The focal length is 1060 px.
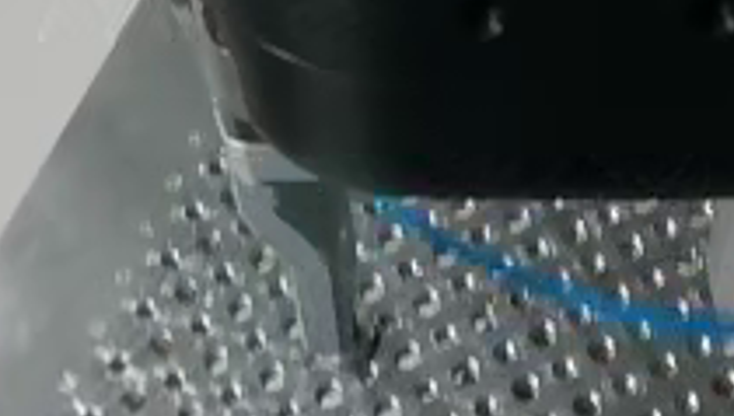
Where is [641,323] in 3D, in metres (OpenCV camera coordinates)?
(0.089, 0.037, 0.339)

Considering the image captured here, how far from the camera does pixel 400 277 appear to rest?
36.0 cm

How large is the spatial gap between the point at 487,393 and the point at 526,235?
59 mm

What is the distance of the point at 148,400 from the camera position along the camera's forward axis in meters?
0.347

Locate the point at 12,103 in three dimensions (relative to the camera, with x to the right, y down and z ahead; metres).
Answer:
(-0.136, -0.040, 0.426)

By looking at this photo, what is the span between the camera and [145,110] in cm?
40.9

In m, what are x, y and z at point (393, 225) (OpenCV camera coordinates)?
(0.009, 0.006, 0.370)

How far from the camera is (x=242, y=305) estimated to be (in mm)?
364

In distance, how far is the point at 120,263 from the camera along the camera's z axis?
0.374m

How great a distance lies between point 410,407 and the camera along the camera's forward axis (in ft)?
1.101

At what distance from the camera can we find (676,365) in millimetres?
332

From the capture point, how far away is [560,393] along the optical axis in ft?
1.086

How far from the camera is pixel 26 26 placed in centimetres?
44.6
